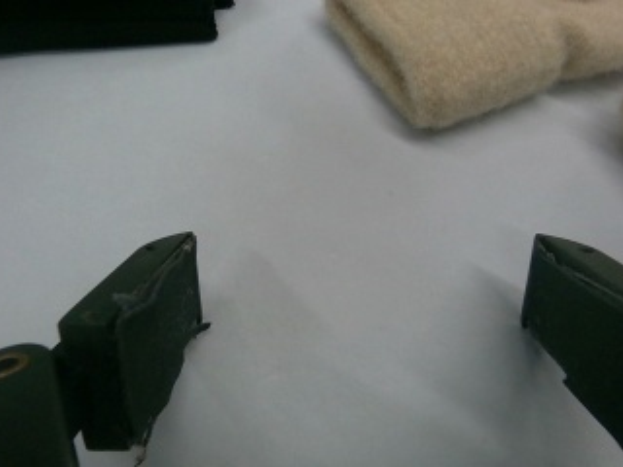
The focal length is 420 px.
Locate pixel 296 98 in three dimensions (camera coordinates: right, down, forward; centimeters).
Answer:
(-0.5, -4.5, 14.0)

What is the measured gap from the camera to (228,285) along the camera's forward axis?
0.357 feet

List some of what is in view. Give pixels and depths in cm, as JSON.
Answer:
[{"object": "pale tabletop", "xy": [304, 195], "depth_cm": 12.1}, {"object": "black glove", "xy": [61, 24], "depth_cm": 15.2}]

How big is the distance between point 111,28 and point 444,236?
0.137m

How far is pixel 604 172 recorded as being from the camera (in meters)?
0.124

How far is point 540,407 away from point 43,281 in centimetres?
12.5

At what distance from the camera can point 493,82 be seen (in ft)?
0.397

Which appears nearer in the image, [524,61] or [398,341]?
[398,341]

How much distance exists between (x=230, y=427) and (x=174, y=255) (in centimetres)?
4.1

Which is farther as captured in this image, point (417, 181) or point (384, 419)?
point (417, 181)

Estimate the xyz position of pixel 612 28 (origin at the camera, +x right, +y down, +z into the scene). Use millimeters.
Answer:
(94, -64, 127)

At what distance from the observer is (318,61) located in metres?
0.149

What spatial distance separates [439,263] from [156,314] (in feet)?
0.233

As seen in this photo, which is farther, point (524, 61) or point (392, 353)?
point (524, 61)

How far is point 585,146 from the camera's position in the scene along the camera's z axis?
128 millimetres

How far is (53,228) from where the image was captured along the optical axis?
11.9 cm

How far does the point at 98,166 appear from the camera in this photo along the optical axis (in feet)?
0.422

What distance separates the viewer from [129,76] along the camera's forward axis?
14.7 cm
